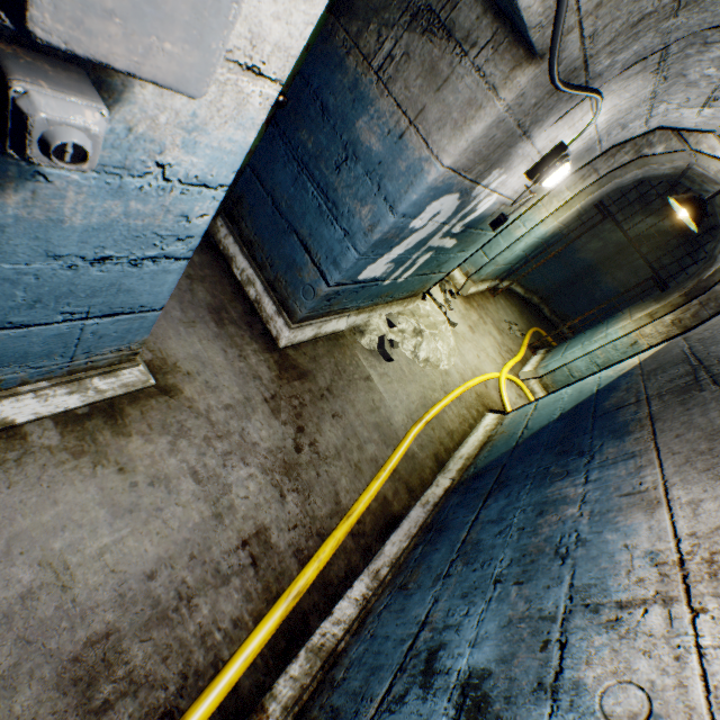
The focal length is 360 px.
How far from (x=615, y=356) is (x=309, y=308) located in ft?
15.1

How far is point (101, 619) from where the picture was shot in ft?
4.52

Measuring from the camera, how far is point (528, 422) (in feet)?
10.9

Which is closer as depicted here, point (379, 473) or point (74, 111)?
point (74, 111)

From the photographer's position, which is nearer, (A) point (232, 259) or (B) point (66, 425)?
(B) point (66, 425)

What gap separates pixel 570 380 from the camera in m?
5.36

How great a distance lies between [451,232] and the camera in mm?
2809

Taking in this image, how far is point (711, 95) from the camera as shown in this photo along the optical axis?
2316 millimetres

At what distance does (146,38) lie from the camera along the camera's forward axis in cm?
54

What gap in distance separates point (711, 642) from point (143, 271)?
189 centimetres

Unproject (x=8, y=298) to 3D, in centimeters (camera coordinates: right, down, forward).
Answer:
(-100, -17, 102)

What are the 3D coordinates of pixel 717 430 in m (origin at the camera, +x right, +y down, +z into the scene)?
(1.57, 0.31, 1.58)

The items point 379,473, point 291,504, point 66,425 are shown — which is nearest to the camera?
point 66,425

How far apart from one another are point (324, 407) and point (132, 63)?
227cm

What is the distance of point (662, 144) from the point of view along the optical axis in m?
4.00

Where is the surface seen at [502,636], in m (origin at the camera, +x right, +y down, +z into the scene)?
(0.49, 0.94, 1.23)

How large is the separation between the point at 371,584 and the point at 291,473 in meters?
0.78

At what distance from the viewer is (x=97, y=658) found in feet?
4.33

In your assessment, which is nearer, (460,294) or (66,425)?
(66,425)

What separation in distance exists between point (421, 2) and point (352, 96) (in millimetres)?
488

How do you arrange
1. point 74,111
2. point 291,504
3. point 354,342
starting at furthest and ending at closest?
point 354,342
point 291,504
point 74,111

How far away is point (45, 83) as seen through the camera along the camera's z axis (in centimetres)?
59

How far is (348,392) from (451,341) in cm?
204
